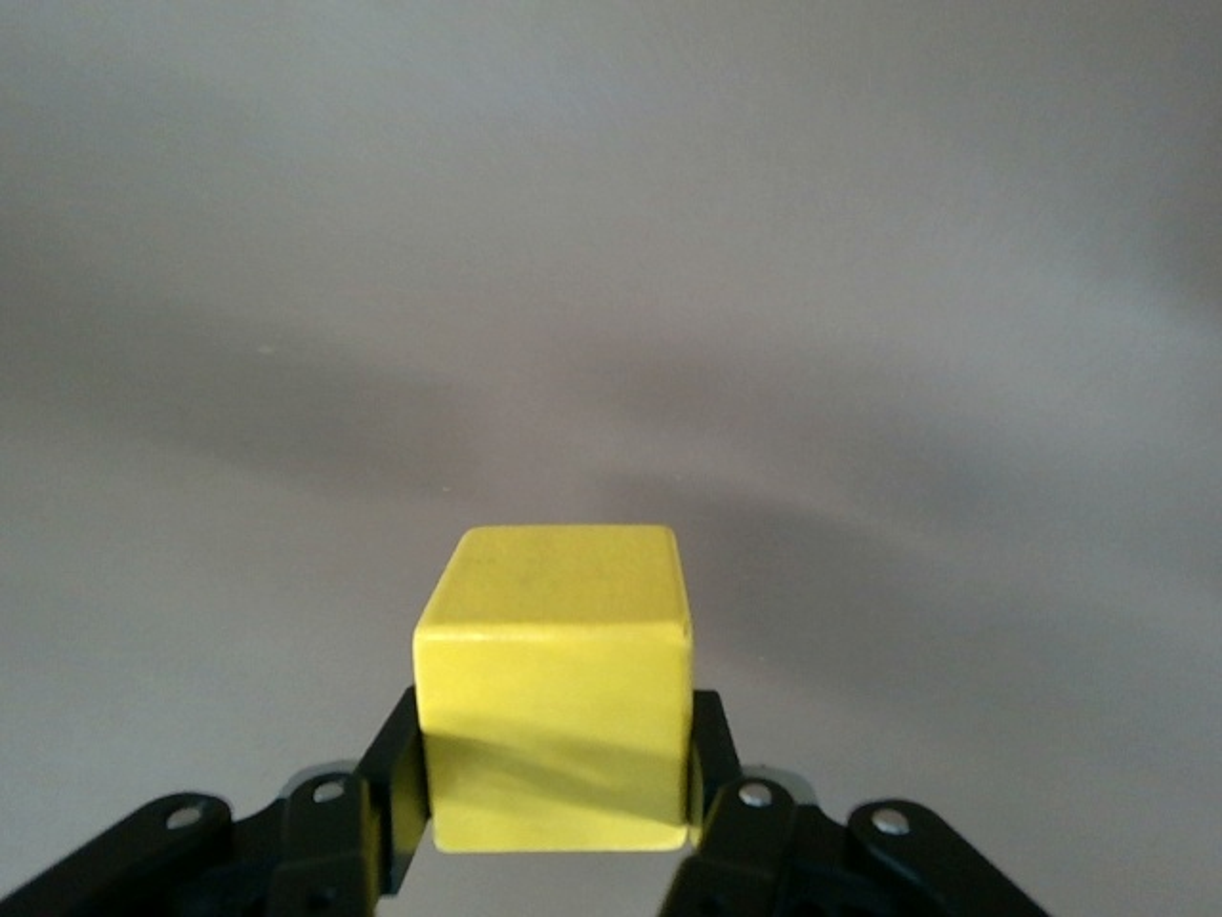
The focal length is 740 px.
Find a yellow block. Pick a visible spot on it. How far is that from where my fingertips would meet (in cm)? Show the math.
Where the fingertips would meet: pixel (567, 730), depth ≈ 16.4 cm
Yellow block: pixel (554, 631), depth ≈ 13.3 cm
Forward = object depth − fingertip depth = 13.3 − 16.4 = -3.1 cm
Right of the fingertips ≈ 0.0 cm
Down from the fingertips ≈ -2.9 cm
Distance = √(forward² + right² + down²) = √((-3.1)² + 0.0² + (-2.9)²) = 4.2 cm
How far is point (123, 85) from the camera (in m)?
0.261
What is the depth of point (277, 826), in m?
0.114
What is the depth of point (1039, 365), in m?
0.285
